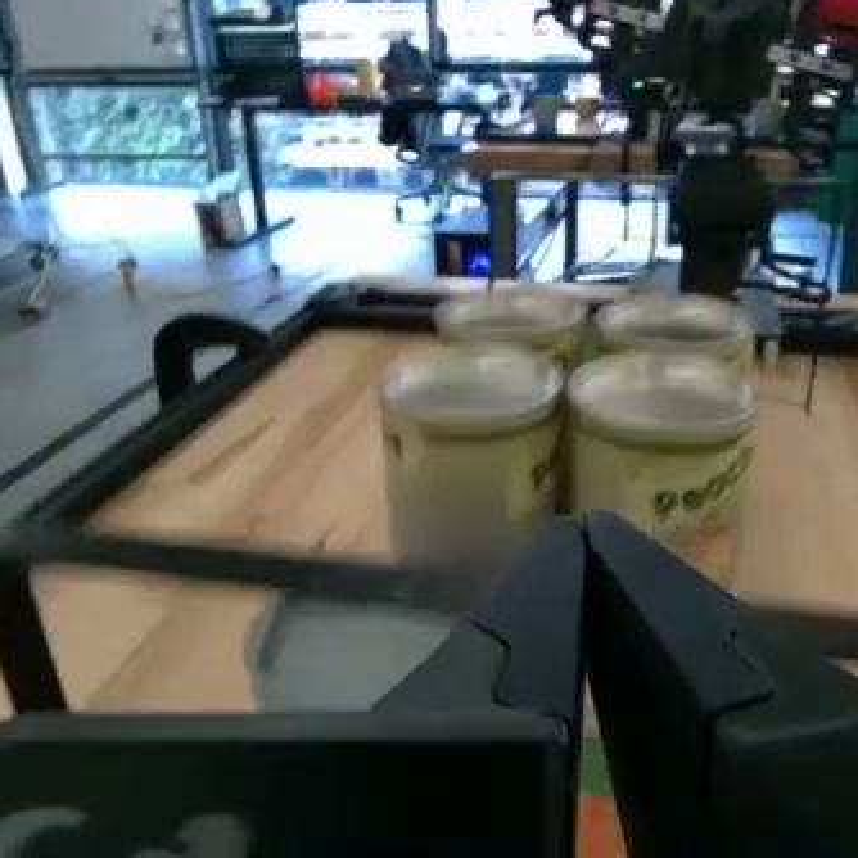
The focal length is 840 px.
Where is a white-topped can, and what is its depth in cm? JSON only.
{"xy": [533, 319], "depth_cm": 36.6}
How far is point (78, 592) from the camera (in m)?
0.42
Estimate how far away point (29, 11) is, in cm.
480.2
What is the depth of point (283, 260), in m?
4.18
